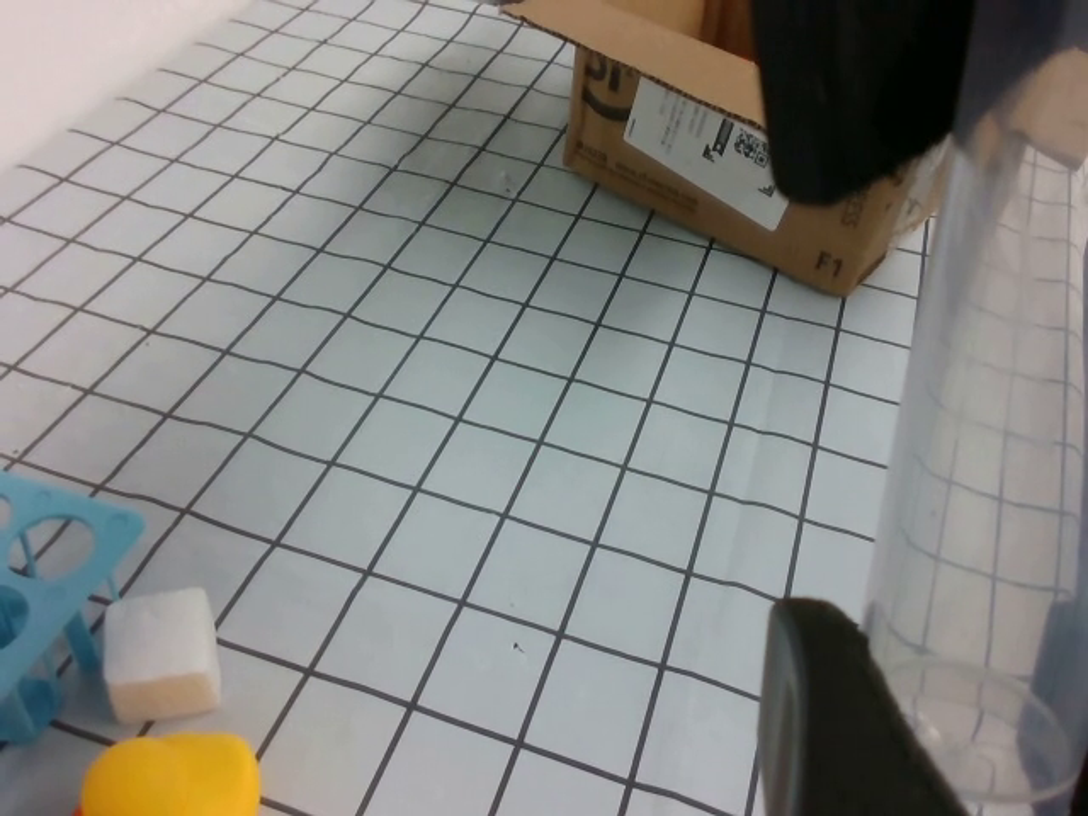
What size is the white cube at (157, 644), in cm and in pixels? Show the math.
Actual span ≈ 4.2 cm
Endpoints: (151, 594), (167, 718)
Span in pixels = sqrt((167 - 151)^2 + (718 - 594)^2) = 125 px
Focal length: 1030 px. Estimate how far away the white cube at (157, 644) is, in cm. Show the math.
Distance from the camera = focal length * actual span / span in pixels = 1030 * 4.2 / 125 = 34.6 cm
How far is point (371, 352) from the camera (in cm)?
51.3
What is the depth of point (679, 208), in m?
0.609
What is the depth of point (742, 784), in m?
0.352
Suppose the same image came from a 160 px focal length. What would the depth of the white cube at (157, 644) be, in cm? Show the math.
Distance from the camera = focal length * actual span / span in pixels = 160 * 4.2 / 125 = 5.4 cm
